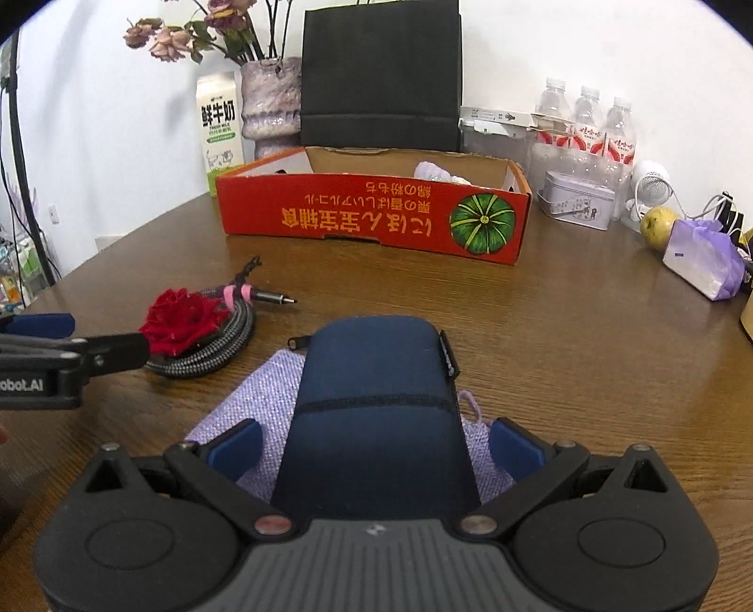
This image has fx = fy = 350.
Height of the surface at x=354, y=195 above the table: 5.1 centimetres
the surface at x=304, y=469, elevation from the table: 3.3 centimetres
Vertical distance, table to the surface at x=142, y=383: 0.0 centimetres
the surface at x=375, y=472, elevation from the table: 3.7 centimetres
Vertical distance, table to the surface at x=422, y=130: 9.9 centimetres
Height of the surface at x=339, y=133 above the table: 9.1 centimetres
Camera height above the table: 13.5 centimetres
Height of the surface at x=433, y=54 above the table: 22.2 centimetres
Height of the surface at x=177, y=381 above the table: 0.0 centimetres
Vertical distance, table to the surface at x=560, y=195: 3.6 centimetres
